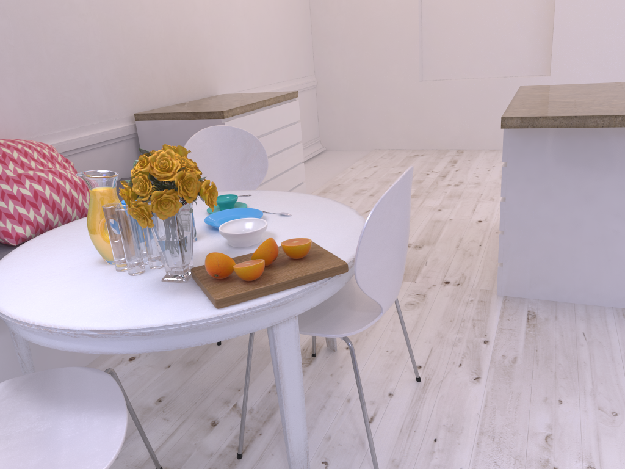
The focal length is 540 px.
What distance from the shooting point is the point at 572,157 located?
7.23ft

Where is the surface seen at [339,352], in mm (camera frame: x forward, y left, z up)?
(2177, -109, -472)

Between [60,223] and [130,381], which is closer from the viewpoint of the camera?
[130,381]

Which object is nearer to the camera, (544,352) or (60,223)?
(544,352)

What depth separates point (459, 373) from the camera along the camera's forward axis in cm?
198

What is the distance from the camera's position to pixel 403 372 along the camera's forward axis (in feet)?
6.61

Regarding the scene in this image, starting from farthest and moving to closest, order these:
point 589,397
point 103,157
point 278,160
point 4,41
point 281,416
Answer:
point 278,160 → point 103,157 → point 4,41 → point 589,397 → point 281,416

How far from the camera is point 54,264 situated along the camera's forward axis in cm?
158

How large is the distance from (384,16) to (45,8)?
11.7 ft

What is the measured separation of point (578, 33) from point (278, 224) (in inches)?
171

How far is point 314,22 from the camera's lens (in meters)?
5.76

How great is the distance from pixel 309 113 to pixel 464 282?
144 inches

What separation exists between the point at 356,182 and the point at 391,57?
1705 millimetres

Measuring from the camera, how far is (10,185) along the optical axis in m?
2.24

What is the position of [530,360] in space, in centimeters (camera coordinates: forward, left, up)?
(202, -81, -47)

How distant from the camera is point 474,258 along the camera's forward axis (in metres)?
2.95

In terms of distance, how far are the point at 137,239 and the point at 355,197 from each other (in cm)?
295

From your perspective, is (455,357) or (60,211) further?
(60,211)

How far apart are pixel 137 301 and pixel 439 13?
501 centimetres

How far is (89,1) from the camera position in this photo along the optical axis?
10.0ft

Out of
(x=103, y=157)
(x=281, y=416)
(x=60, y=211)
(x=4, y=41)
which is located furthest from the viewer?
(x=103, y=157)

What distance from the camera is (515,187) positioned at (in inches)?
91.8

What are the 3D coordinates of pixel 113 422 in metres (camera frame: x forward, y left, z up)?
(1.18, 0.43, -0.41)
